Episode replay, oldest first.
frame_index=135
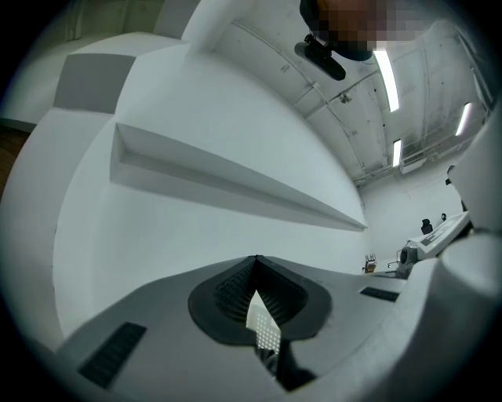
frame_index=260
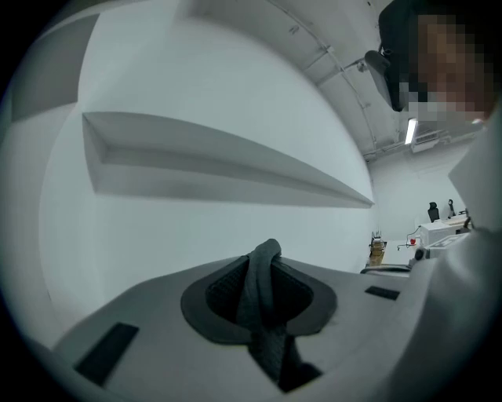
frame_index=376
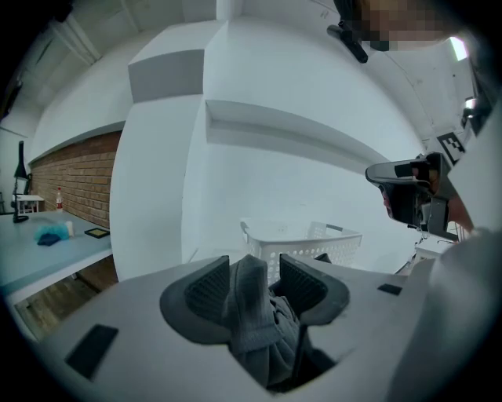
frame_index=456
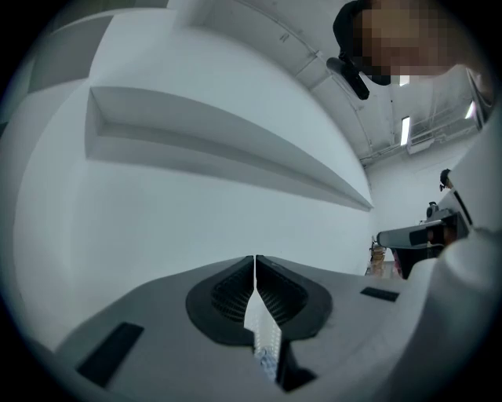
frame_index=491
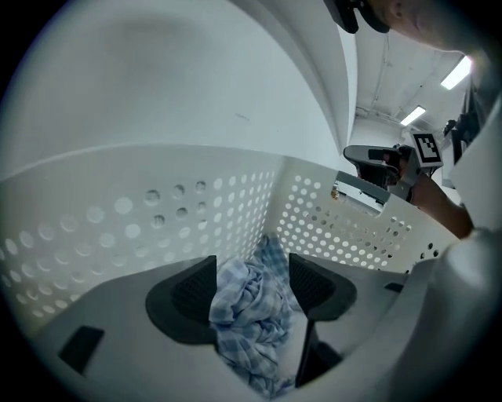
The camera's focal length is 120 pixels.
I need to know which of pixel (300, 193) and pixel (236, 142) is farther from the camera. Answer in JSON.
{"answer": "pixel (236, 142)"}

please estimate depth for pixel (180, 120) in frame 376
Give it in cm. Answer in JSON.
{"answer_cm": 36.7}

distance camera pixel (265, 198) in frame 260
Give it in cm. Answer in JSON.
{"answer_cm": 47.8}

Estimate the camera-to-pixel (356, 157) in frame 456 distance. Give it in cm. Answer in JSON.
{"answer_cm": 219.2}

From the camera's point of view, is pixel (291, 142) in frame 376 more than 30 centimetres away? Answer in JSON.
{"answer": true}

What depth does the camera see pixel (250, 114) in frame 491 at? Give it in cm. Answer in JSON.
{"answer_cm": 25.7}

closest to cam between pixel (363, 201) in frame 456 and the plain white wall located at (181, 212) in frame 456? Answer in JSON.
{"answer": "plain white wall located at (181, 212) in frame 456"}

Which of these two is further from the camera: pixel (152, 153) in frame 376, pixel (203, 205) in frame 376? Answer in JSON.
{"answer": "pixel (203, 205) in frame 376"}

